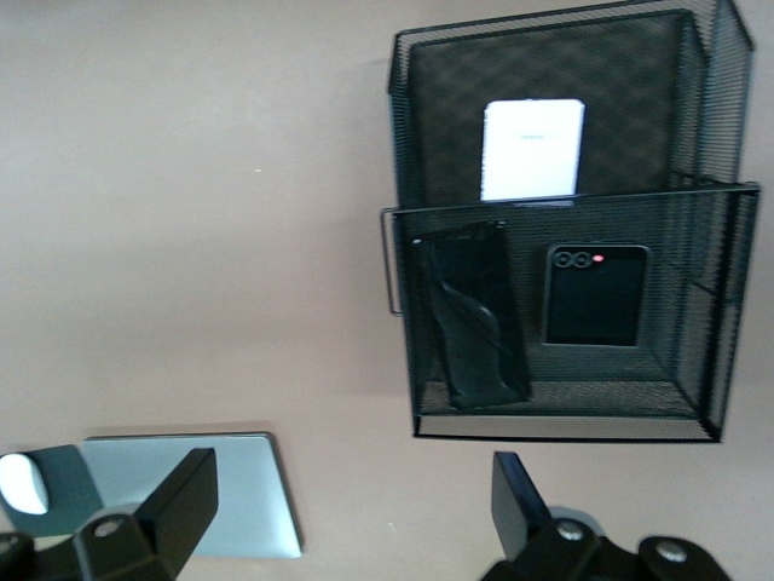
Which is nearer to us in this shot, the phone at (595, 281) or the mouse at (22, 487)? That's the phone.
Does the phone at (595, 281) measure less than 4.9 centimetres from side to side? no
